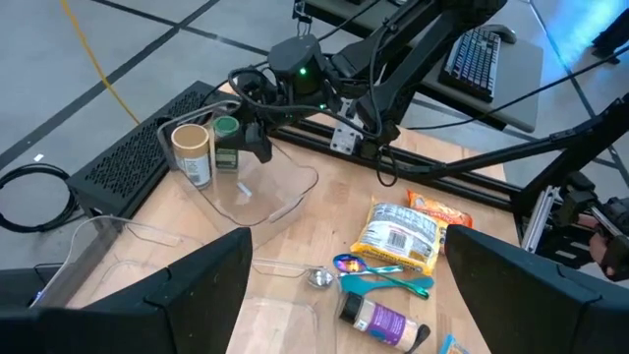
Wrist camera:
What's the actual width across the tan-lidded spice jar at (192,152)?
1) 0.10 m
2) 0.06 m
3) 0.03 m
2
What's the span of the tan-lidded spice jar at (192,152) along its longest direction?
1) 0.10 m
2) 0.22 m
1
please estimate depth for the tan-lidded spice jar at (192,152)
1) 0.51 m
2) 0.33 m
1
Where along the depth axis is the green-lidded spice jar at (226,157), counting from the camera?
1) 0.28 m
2) 2.61 m
3) 1.24 m
4) 0.59 m
4
